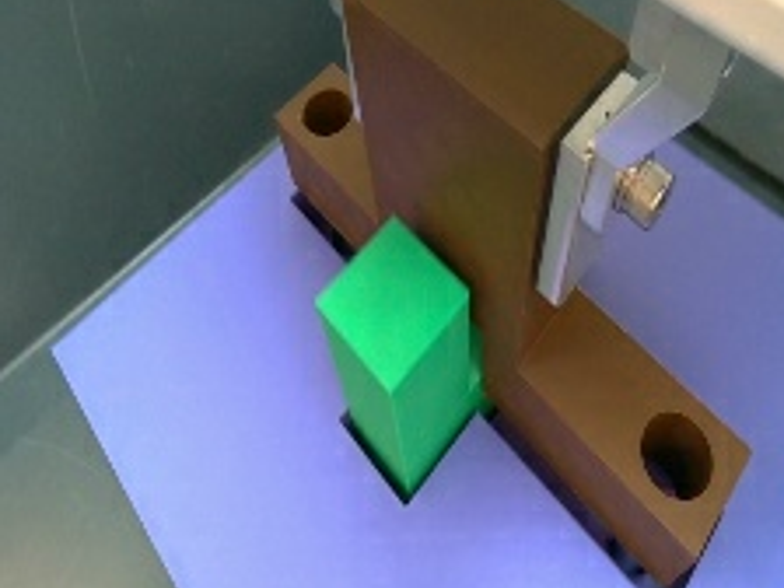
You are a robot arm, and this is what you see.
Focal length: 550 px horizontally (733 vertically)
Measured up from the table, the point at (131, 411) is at 5 cm.
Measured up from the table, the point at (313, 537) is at 5 cm.
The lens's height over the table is 23 cm.
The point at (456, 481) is 5 cm above the table.
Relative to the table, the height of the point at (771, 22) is 19 cm.
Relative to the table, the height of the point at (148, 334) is 5 cm.
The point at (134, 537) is 0 cm above the table.
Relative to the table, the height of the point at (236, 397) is 5 cm.
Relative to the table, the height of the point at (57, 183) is 4 cm.
